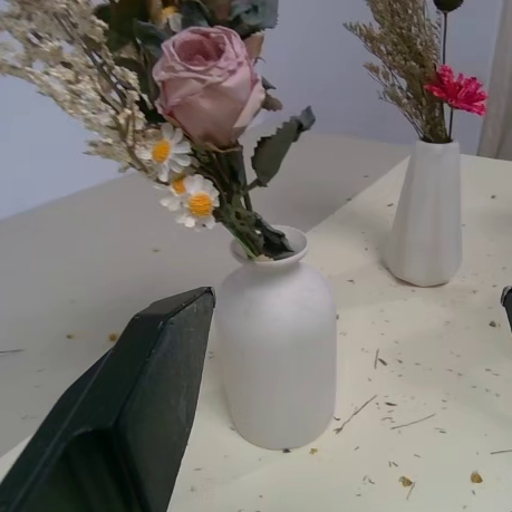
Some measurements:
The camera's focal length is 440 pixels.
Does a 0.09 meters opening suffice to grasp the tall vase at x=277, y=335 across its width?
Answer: Yep.
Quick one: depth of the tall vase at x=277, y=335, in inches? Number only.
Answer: 9.4
